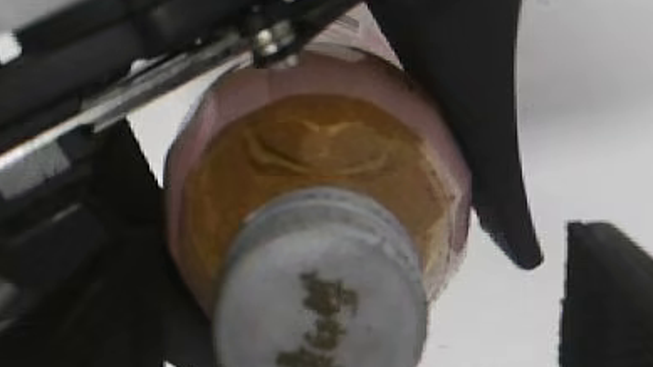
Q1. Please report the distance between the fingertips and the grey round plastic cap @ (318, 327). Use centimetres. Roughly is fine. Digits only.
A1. 2

